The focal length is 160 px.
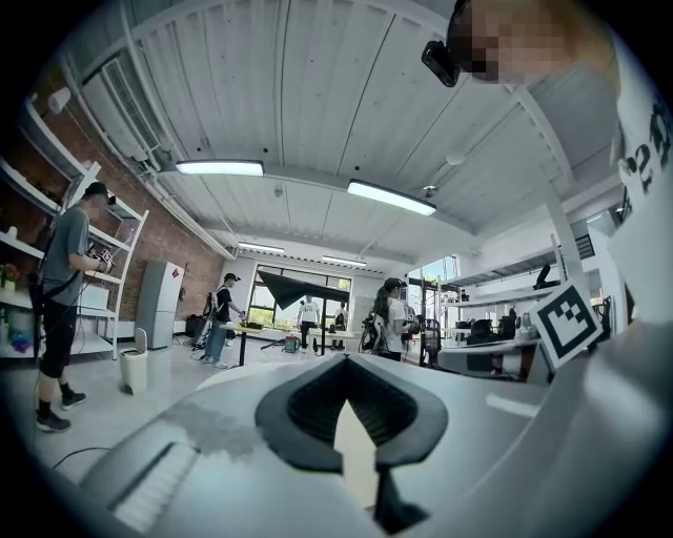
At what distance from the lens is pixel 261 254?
4.432 m

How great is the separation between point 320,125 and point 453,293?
280.1 centimetres

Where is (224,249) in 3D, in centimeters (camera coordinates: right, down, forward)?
(-292.0, -56.5, 350.0)

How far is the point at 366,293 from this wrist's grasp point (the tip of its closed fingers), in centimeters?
464.8

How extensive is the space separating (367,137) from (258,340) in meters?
4.629

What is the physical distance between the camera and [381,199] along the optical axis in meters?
1.579

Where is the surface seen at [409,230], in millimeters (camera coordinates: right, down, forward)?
(1229, -724, 2611)

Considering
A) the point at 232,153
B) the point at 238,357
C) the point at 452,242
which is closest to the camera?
the point at 232,153

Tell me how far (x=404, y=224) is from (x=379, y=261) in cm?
160.5

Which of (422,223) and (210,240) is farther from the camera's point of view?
(210,240)

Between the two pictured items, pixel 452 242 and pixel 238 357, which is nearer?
pixel 238 357

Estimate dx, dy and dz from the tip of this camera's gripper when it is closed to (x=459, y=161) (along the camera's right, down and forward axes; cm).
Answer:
(100.8, -99.7, 88.8)

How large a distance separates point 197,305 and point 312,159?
3919mm

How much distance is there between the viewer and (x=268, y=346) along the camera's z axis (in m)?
3.255

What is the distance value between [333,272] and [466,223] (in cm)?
353.4

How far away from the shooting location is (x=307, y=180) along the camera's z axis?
158.7 cm

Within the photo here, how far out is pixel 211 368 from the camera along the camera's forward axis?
1599mm

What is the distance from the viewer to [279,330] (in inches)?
163.44

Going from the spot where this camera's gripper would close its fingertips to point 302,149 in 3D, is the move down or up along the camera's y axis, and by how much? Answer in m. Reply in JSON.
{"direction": "up", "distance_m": 1.320}

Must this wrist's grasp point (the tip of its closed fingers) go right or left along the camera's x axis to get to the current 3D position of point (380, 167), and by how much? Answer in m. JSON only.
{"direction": "right", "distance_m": 0.431}

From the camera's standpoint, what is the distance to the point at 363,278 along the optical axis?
4750 mm

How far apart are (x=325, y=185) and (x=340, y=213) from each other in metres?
0.820

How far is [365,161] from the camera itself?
1461 mm

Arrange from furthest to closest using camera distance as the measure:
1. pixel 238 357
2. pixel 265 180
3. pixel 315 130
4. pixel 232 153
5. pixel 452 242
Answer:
1. pixel 452 242
2. pixel 238 357
3. pixel 265 180
4. pixel 232 153
5. pixel 315 130

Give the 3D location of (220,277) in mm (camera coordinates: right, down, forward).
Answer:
(-3418, 179, 3929)

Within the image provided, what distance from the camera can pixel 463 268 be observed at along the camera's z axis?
563.1 cm

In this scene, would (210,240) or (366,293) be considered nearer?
(210,240)
